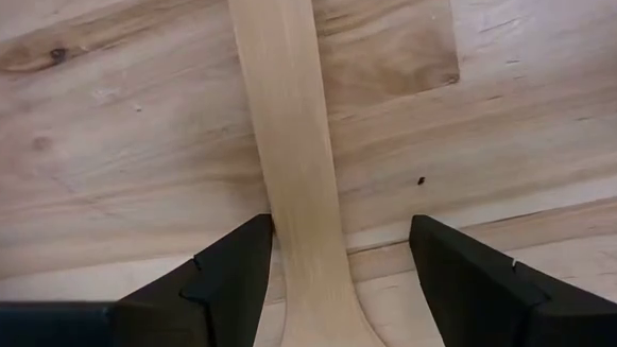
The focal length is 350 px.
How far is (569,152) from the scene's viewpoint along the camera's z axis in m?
0.09

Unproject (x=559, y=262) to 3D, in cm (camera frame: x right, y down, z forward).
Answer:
(7.5, 2.7, 10.2)

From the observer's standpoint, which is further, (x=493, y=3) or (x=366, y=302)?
(x=366, y=302)

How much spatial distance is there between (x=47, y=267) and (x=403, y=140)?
125 mm

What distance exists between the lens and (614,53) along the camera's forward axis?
0.08 m

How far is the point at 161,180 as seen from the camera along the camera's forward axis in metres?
0.10

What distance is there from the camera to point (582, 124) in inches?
3.43

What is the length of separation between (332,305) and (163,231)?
59mm

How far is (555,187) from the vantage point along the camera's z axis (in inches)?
3.69

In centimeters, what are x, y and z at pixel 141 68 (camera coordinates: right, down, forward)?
(-4.4, -2.8, 9.0)

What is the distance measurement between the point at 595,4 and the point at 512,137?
34 millimetres

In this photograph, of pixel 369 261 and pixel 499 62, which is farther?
pixel 369 261

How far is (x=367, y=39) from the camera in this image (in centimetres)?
8.2

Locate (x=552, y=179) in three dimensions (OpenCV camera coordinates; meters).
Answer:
(0.067, 0.002, 0.093)

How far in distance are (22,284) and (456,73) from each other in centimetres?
15.7

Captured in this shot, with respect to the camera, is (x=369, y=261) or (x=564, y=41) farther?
(x=369, y=261)

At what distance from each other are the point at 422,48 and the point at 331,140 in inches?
1.25

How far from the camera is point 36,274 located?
11.9 centimetres

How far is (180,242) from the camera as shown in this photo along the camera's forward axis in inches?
4.30

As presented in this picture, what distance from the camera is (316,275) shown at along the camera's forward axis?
0.11 metres

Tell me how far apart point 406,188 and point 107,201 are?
0.09 m
